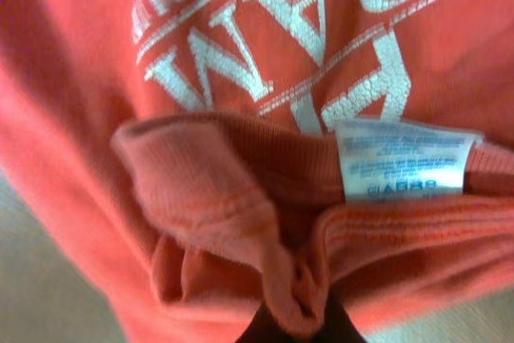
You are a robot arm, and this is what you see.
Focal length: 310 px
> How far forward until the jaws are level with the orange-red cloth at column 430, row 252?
Approx. 1.1 inches.
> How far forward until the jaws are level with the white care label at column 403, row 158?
Approx. 1.5 inches.
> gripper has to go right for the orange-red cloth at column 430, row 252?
yes
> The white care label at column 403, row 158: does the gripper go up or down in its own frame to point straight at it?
It's up.
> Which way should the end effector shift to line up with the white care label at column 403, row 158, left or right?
Going by the photo, right.
